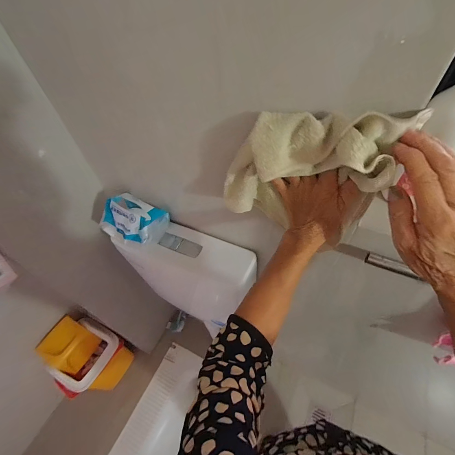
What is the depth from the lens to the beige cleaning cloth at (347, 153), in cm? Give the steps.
Edge pixels: (226, 204), (431, 109)
Actual span parallel to the image plane ≈ 27.4 cm
Apparent span = √((431 − 226)² + (204 − 109)²) = 226 px
Focal length ≈ 240 px
Distance from the camera = focal length × actual span ÷ apparent span = 240 × 27.4 ÷ 226 = 29.1 cm
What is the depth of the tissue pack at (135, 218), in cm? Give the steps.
Edge pixels: (103, 209), (167, 228)
Actual span parallel to the image plane ≈ 15.3 cm
Apparent span = √((167 − 103)² + (228 − 209)²) = 67 px
Distance from the camera = focal length × actual span ÷ apparent span = 240 × 15.3 ÷ 67 = 54.8 cm
